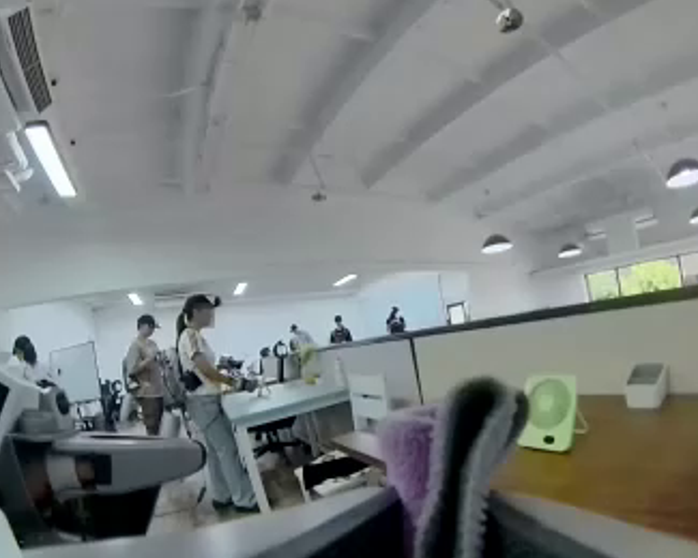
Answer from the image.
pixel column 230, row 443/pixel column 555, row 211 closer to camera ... pixel column 230, row 443
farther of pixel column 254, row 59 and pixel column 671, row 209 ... pixel column 671, row 209
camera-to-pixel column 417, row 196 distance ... 5.62m
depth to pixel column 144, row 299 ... 5.03m
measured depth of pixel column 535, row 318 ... 0.93m
